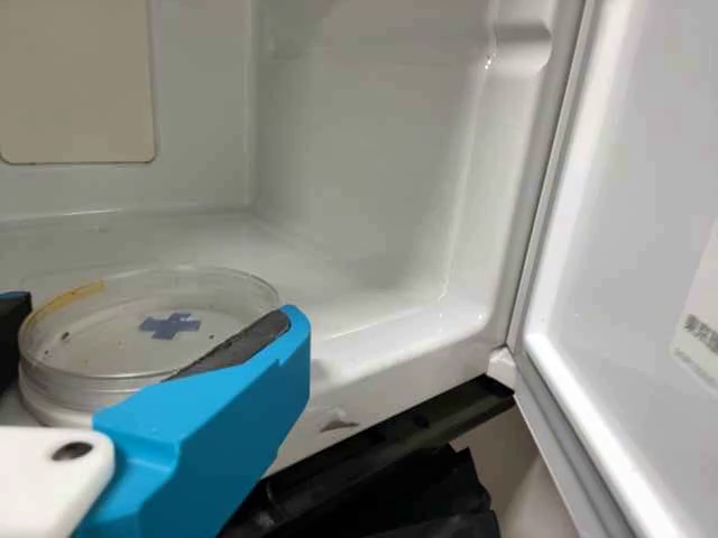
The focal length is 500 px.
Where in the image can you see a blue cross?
[171,326]

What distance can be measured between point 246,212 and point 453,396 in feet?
0.815

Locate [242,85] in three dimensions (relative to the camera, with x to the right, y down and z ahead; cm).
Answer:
(-9.1, -14.3, 39.7)

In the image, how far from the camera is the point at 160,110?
1.232 ft

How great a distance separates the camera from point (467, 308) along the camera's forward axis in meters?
0.269

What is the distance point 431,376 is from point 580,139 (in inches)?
4.96

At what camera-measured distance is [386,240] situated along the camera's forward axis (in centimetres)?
31.0

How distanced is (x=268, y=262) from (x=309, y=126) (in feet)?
0.335

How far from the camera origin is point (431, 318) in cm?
27.0

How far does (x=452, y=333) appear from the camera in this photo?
256mm

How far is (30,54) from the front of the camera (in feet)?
1.048

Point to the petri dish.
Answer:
(107, 346)

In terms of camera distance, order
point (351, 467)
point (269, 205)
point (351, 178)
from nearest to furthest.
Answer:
point (351, 467) → point (351, 178) → point (269, 205)

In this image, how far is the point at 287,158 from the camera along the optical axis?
1.259 feet

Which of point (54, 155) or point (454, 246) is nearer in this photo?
point (454, 246)

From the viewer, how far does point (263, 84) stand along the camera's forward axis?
1.291 ft

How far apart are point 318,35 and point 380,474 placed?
0.270 metres

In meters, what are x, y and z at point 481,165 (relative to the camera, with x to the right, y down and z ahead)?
(0.061, -0.051, 0.251)

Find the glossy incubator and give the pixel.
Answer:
(359, 135)

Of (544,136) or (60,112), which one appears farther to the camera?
(60,112)
